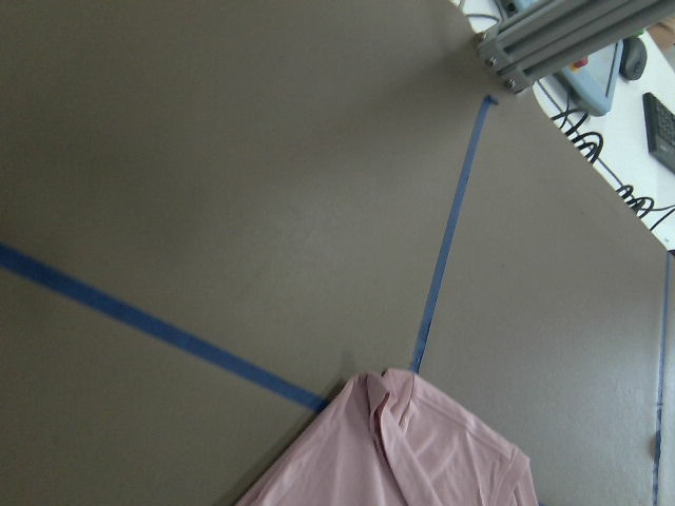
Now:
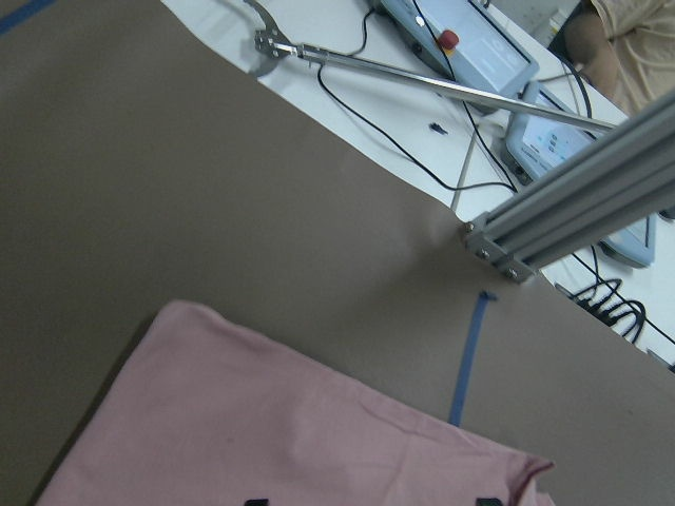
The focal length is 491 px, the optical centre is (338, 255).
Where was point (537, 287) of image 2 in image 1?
[528, 100]
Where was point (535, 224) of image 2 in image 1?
[543, 33]
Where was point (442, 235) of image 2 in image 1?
[458, 42]
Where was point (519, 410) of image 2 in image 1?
[505, 193]
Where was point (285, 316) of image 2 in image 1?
[339, 84]
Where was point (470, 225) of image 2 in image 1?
[483, 34]
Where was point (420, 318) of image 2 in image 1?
[439, 108]
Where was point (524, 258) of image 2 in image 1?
[525, 69]
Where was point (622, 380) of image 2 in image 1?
[579, 187]
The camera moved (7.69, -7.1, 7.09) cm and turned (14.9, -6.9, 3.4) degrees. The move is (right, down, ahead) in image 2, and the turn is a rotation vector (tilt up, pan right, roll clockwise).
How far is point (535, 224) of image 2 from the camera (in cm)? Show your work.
In image 1: (543, 33)
Lens distortion: small
Without the rotation = (543, 33) rotated by (-14.9, 6.9, -3.4) degrees = (586, 153)
Shift in y = 153 - 224 = -71 px
Pixels from centre = 153 - 255 = -102 px
Depth = (focal length · move down - pixels from centre · move ahead) / shift = (491 · (-7.1) - (-102) · 7.09) / (-71) = (-3486.1 - (-723.18)) / (-71) = -2762.92 / (-71) = 38.9 cm
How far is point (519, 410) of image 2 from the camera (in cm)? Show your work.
In image 1: (505, 193)
Lens distortion: small
Without the rotation = (505, 193) rotated by (-14.9, 6.9, -3.4) degrees = (574, 309)
Shift in y = 309 - 410 = -101 px
Pixels from centre = 309 - 255 = 54 px
Depth = (focal length · move down - pixels from centre · move ahead) / shift = (491 · (-7.1) - 54 · 7.09) / (-101) = (-3486.1 - 382.86) / (-101) = -3868.96 / (-101) = 38.3 cm
